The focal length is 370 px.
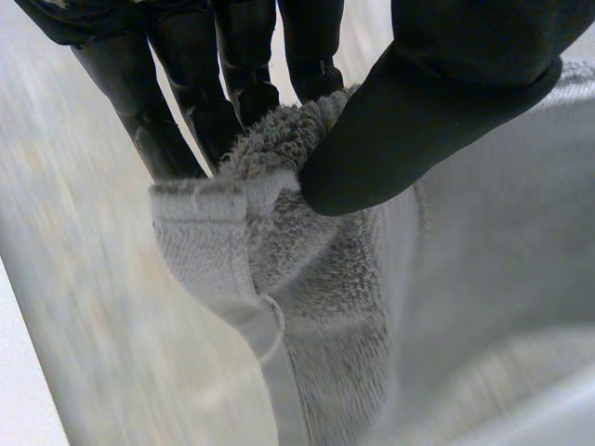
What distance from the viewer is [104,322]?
1.623 feet

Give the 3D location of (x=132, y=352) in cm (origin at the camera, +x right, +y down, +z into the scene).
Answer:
(-22.7, 17.3, 49.6)

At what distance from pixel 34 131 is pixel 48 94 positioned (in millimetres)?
56

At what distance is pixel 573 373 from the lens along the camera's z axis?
0.565 metres

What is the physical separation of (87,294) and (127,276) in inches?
2.24

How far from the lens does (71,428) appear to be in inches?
18.65

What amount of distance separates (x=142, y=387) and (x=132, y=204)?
0.252 metres

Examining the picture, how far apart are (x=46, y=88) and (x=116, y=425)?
1.548 feet

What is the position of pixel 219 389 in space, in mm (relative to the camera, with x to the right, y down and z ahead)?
(-109, 228, 504)

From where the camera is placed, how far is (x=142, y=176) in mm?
515

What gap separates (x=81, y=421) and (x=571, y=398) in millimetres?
682

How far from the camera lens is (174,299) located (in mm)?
509

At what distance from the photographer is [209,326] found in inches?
20.16

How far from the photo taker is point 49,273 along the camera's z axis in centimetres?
49.1

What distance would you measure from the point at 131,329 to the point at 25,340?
0.421ft

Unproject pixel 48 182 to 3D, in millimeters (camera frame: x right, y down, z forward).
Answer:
(-345, -60, 500)

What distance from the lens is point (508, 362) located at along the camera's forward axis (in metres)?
0.557

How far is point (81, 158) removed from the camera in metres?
0.507
